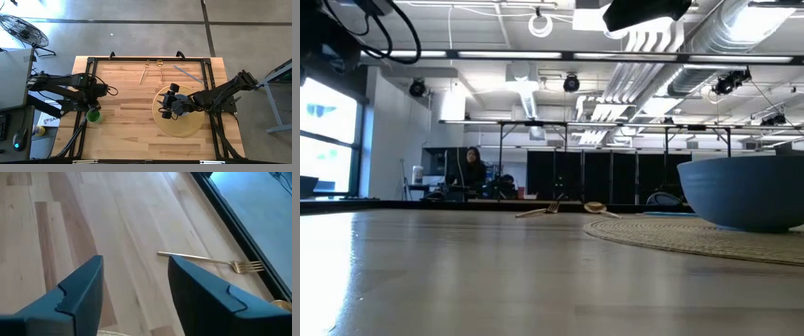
<question>Distance from the jaw tips to the fork located at <215, 262> along the approach axis?</question>
<answer>Approx. 11.9 inches</answer>
<question>Does the fork located at <215, 262> lie left or right of the jaws?</question>
<answer>Right</answer>
